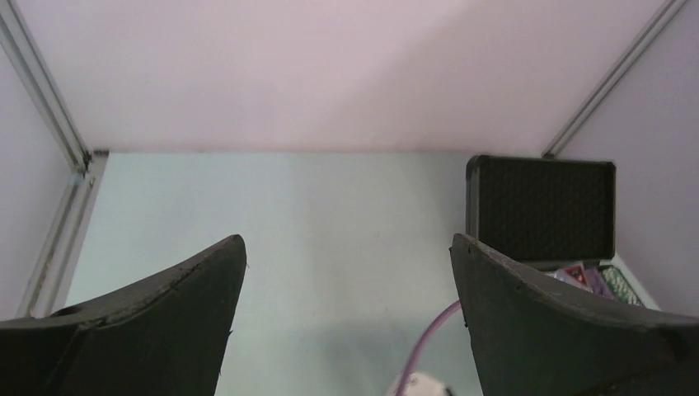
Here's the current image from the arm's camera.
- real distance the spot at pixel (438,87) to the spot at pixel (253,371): 65.6 centimeters
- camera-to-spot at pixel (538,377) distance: 8.1 centimeters
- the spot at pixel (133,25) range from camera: 55.8 centimeters
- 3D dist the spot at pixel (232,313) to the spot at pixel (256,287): 49.4 centimeters
